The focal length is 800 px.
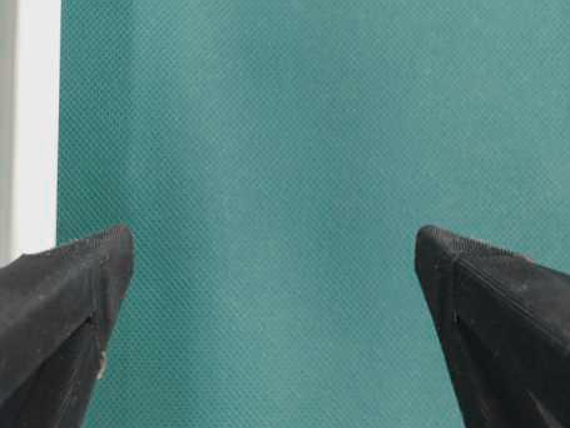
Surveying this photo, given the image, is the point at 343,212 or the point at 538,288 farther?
the point at 343,212

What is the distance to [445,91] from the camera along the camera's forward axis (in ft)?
0.77

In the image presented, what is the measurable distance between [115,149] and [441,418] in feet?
0.39

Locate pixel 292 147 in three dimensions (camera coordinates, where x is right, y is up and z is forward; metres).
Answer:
(0.002, 0.019, 0.230)

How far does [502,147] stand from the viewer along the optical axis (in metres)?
0.23

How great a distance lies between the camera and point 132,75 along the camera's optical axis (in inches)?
9.03

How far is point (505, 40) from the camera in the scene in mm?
237

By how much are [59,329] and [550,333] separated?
73 mm

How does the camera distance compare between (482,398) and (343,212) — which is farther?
(343,212)

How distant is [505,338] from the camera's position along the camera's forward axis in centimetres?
11.8

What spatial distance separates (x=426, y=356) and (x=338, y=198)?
51mm

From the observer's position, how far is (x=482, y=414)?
13.2cm

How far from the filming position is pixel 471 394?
136mm

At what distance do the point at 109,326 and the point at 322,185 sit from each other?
0.307 ft

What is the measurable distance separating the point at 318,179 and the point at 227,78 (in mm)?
40

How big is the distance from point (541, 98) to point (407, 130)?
1.60 inches

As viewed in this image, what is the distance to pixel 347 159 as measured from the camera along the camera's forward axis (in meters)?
0.23

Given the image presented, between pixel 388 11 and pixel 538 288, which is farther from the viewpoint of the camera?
pixel 388 11

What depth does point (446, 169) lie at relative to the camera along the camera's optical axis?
9.14 inches

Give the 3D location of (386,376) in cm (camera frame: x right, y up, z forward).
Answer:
(2.9, -4.6, 22.6)

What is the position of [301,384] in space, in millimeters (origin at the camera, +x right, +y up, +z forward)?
(5, -48, 224)
